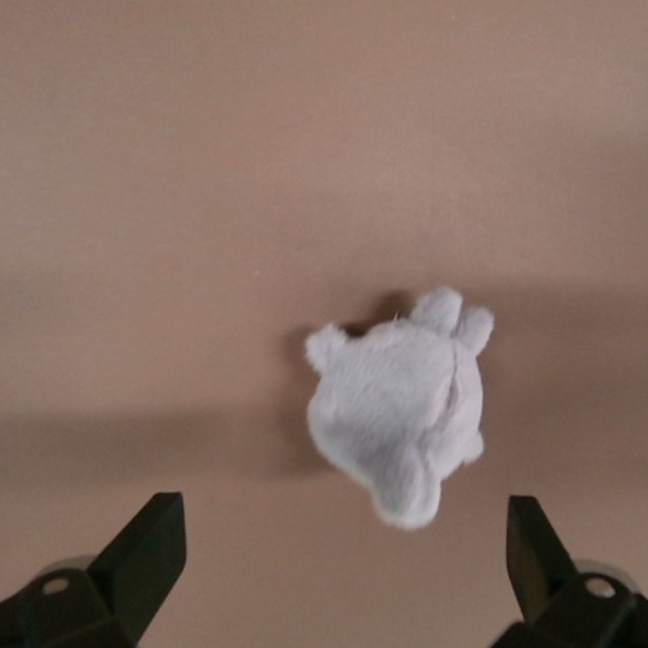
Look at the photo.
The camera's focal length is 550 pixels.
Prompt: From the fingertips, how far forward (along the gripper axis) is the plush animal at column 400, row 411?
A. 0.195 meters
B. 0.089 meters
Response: B

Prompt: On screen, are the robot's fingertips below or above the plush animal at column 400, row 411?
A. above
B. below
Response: B

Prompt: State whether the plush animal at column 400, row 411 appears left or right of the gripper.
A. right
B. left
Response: A

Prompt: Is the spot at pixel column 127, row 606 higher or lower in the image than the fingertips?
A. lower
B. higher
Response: A

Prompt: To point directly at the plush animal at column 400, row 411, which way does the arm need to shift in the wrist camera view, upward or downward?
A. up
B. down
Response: A

